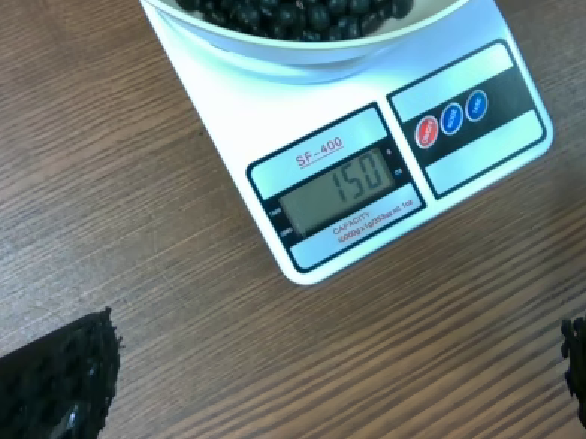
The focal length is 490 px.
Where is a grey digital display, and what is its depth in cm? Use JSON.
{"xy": [358, 182], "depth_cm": 22.5}
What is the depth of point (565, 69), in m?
0.267
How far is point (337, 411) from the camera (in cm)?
23.4
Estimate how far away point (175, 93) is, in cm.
23.5
